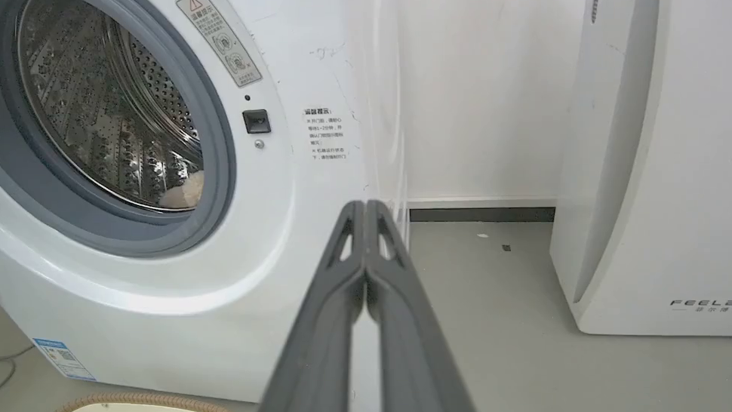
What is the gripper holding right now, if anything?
Nothing; its fingers are closed and empty.
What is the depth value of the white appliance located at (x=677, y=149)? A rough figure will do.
About 0.43 m from the camera.
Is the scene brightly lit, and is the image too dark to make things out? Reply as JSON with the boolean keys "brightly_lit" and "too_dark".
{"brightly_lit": true, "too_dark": false}
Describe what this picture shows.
A grey gripper points into a gap between a white front-loading washing machine with its drum visible on the left and another white appliance on the right, on a grey floor.
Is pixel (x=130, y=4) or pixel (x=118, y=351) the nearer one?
The closer one is pixel (x=130, y=4).
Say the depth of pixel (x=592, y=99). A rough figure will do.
Looks like 0.53 m.
